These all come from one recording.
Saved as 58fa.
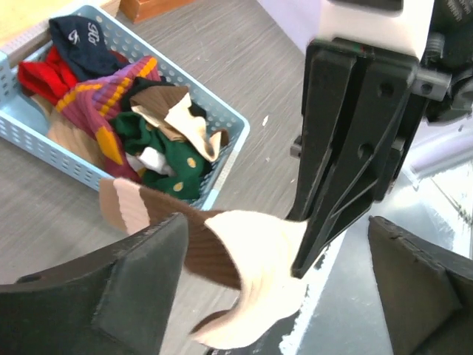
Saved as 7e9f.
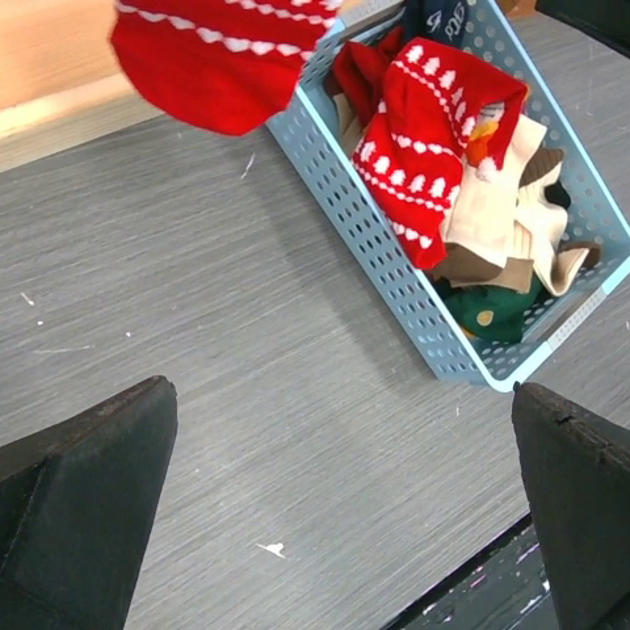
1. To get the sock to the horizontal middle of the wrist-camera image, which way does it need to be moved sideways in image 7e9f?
left
